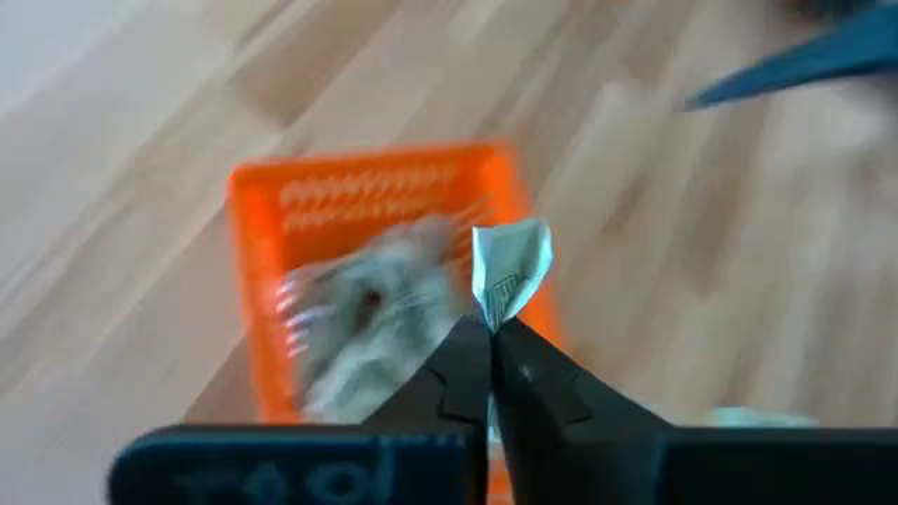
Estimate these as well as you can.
The photo places the tray seen at [366, 180] at a depth of 19.2cm.
From the hand's current position, the tray seen at [366, 180] is to the left.
In the gripper frame, the vertical correction needed to align with the tray seen at [366, 180] is 2.0cm up.
